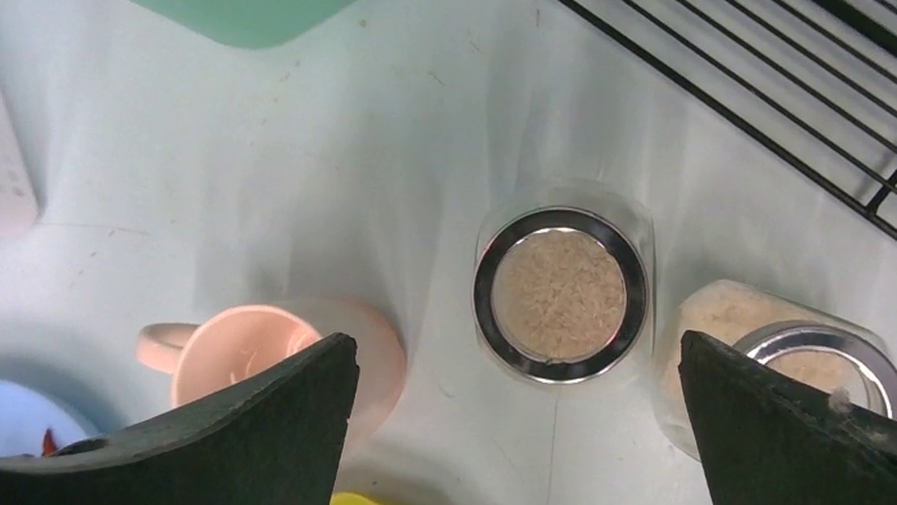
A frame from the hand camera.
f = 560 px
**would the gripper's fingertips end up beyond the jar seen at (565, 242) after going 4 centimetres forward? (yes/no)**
No.

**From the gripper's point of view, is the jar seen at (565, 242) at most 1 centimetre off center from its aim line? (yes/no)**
No.

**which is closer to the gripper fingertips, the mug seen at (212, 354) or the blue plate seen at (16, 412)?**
The mug.

